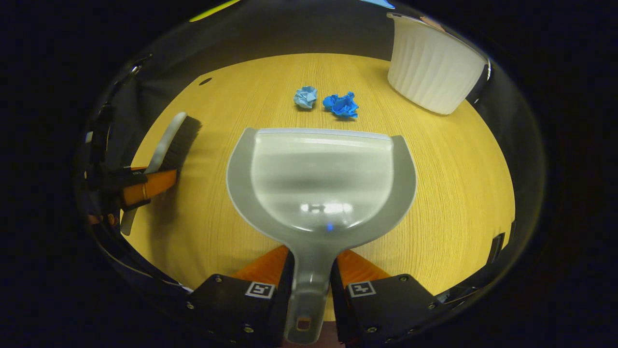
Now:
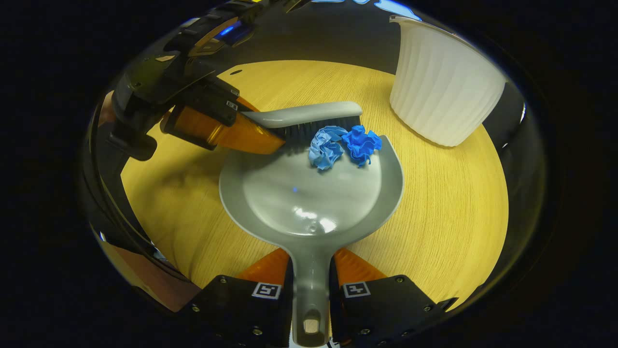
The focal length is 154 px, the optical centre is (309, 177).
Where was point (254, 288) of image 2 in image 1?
on the gripper
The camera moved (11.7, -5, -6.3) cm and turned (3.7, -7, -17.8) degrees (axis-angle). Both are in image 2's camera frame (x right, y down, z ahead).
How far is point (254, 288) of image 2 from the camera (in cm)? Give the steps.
Same point in image 1: it moves with the camera, so can't triangulate
Depth ~ 6.4 cm
